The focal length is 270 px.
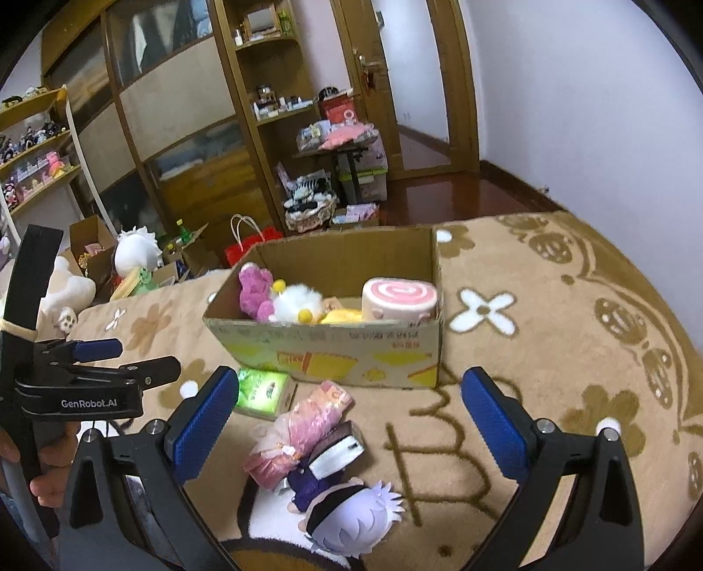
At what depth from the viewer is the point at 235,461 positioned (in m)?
0.240

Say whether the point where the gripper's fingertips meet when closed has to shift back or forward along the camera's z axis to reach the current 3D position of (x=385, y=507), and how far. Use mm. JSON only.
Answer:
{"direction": "forward", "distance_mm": 36}

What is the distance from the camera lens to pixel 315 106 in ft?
4.010

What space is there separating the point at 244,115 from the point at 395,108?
111.8cm

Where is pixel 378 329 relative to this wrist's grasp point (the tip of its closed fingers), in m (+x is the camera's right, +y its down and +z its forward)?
(0.021, -0.007, 0.079)

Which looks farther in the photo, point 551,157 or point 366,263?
point 551,157

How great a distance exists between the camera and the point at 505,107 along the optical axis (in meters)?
1.282

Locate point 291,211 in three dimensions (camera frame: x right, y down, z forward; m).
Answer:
(-0.299, -0.398, 1.296)

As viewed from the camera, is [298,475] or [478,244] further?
[478,244]

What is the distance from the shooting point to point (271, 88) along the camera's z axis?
3.723ft

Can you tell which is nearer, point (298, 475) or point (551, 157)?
point (298, 475)

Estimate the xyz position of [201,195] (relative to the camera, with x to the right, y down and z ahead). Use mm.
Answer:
(-863, -558, 1331)

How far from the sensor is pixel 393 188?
6.067 ft

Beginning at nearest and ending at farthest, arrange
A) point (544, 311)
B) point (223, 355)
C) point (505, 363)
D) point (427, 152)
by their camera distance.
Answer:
point (505, 363)
point (544, 311)
point (223, 355)
point (427, 152)

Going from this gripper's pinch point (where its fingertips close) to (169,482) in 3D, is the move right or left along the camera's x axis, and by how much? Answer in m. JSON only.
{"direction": "left", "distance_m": 0.046}

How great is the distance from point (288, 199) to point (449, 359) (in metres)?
1.336

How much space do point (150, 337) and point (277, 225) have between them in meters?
1.090

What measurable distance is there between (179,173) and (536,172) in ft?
6.992

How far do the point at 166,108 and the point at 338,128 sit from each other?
0.920m

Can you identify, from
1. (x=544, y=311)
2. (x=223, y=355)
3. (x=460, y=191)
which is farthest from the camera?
(x=460, y=191)

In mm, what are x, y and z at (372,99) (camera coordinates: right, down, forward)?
(149, -1301, 1505)

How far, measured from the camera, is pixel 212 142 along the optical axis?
1170 mm

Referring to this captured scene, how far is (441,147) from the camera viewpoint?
1818 mm

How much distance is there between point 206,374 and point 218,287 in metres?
0.218

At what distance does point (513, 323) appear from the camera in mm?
286

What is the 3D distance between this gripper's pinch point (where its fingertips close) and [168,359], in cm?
13.5

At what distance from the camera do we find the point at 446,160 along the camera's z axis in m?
1.887
